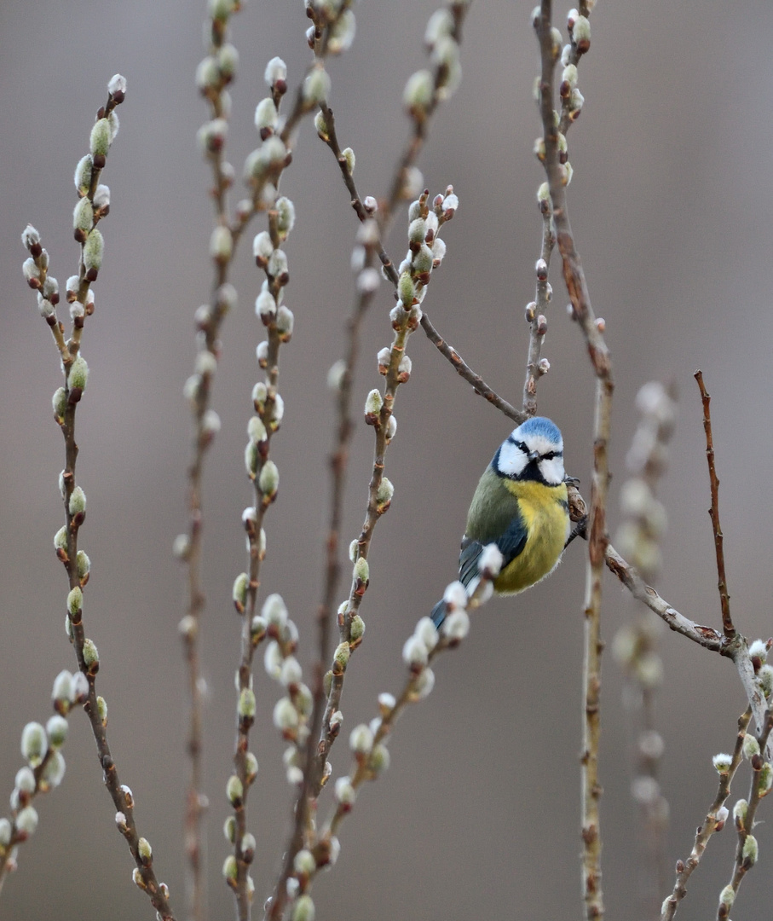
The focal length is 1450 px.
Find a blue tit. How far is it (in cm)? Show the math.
Pixel: (518, 512)
Endpoints: (437, 626), (550, 420)
Apparent span = sqrt((550 - 437)^2 + (626 - 420)^2) = 235 px
Real span: about 10.5 cm
Depth = focal length * real span / apparent span = 1450 * 10.5 / 235 = 64.8 cm
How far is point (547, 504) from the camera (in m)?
0.646
